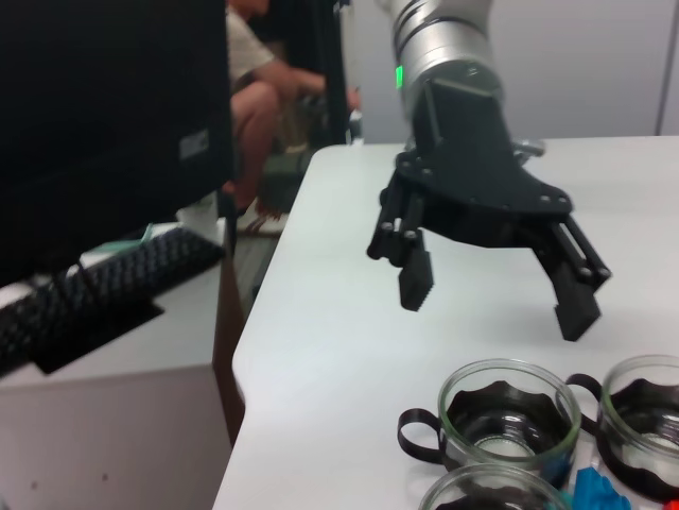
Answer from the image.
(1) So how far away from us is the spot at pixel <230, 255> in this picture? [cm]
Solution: Close to 103.0 cm.
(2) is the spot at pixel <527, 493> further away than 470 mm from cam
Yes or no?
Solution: no
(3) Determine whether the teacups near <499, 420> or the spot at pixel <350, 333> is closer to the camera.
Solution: The teacups near <499, 420>, it seems.
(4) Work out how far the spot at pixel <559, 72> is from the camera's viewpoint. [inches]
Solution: Looks like 31.6 in.
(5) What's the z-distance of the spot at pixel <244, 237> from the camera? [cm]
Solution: The spot at pixel <244, 237> sits about 217.1 cm away.
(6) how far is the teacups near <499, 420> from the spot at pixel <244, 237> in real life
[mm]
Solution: Around 1844 mm, point to point.
